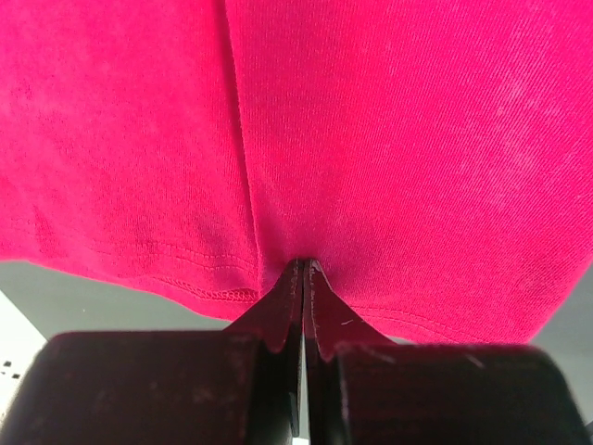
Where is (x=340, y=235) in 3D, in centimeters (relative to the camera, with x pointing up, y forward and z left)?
(-0.4, 12.8, -1.4)

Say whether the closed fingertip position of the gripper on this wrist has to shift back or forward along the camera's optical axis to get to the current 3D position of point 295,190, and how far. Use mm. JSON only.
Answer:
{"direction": "back", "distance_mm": 30}

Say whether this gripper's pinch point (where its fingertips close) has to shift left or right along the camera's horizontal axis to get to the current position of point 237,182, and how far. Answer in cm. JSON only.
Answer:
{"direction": "left", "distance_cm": 2.3}

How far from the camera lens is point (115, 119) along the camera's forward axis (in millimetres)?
117

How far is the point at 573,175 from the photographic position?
102 mm

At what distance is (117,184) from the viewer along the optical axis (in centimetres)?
13.2

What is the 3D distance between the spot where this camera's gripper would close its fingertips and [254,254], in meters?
0.021

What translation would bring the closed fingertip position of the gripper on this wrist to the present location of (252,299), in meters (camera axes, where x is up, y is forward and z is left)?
(-0.015, 0.013, 0.023)

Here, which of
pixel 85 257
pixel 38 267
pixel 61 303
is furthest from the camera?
pixel 61 303

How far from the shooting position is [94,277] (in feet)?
0.563

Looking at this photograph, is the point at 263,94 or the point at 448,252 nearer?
the point at 263,94

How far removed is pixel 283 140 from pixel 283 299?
47 millimetres

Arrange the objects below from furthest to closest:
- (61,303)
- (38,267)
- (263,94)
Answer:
(61,303) > (38,267) > (263,94)

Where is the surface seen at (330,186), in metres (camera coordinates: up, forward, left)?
(0.012, 0.118, -0.009)

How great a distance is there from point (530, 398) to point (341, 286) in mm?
112

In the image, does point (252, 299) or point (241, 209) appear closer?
point (241, 209)

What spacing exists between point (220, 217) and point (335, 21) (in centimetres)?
7.7

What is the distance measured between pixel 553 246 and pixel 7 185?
203mm

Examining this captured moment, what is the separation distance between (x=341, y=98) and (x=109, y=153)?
8.2 centimetres

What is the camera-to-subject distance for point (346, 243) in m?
0.129

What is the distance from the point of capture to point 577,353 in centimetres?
16.2

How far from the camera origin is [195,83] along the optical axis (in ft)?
0.346

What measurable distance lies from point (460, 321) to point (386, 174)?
0.238 ft

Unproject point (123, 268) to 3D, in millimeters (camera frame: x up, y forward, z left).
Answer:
(-20, 156, 77)

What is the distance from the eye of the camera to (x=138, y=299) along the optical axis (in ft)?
0.626

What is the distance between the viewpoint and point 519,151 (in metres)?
0.101

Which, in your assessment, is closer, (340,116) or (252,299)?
(340,116)
